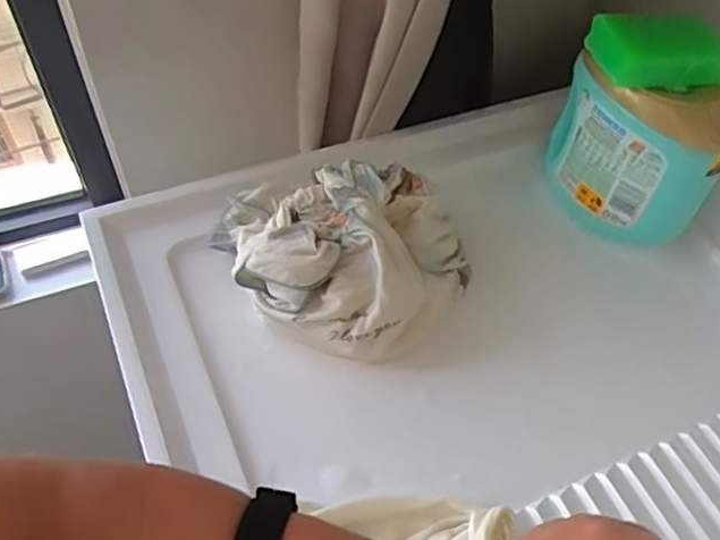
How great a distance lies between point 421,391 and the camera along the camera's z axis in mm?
552

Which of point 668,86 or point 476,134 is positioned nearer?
point 668,86

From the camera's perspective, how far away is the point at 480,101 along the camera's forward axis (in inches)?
29.93

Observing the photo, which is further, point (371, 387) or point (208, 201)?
point (208, 201)

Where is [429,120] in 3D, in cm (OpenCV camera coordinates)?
(7.5, -16.1, 72.9)

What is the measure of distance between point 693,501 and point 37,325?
2.357 feet

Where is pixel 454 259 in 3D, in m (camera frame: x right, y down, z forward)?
(0.084, -0.010, 0.601)

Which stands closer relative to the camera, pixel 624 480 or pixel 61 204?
pixel 624 480

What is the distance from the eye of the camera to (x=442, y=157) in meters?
0.722

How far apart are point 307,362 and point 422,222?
6.02 inches

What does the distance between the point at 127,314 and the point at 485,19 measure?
1.479 ft

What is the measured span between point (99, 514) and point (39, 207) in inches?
25.73

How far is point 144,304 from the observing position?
646mm

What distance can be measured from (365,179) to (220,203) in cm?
15.1

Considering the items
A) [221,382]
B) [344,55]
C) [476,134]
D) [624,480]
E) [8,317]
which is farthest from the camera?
[8,317]

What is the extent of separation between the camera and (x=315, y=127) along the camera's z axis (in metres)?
0.708

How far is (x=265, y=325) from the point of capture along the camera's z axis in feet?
1.895

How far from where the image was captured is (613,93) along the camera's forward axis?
573 millimetres

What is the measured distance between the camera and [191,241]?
0.637m

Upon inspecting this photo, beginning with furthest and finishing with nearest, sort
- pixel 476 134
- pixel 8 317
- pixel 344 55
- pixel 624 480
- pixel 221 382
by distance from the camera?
pixel 8 317 → pixel 476 134 → pixel 344 55 → pixel 221 382 → pixel 624 480

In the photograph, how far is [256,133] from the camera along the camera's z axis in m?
0.887

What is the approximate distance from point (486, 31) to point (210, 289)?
377 millimetres

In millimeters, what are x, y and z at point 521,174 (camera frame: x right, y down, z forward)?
(167, -99, 696)
